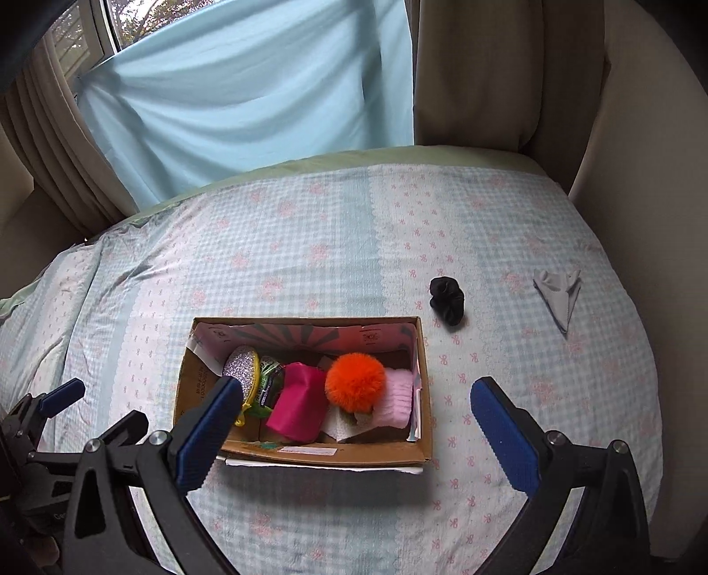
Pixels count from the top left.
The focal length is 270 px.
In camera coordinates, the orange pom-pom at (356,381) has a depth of 12.0 inches.
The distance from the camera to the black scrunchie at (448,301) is 15.7 inches.
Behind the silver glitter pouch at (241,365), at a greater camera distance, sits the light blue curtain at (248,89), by 11.5 inches.
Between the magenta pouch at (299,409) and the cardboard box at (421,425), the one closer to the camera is the cardboard box.
